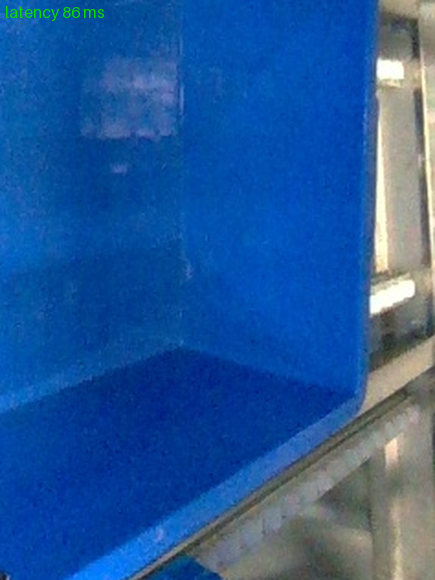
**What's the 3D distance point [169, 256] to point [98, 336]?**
Roughly 4.3 inches

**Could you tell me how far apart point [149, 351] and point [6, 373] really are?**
Roughly 6.4 inches

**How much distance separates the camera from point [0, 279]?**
Roughly 19.3 inches

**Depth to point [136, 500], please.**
Roughly 16.3 inches

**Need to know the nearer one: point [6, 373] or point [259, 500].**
Point [6, 373]

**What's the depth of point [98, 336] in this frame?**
Roughly 22.9 inches

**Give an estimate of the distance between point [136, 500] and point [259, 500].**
Roughly 10.9 inches

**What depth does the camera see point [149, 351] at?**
Roughly 25.2 inches

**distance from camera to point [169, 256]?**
Roughly 25.6 inches

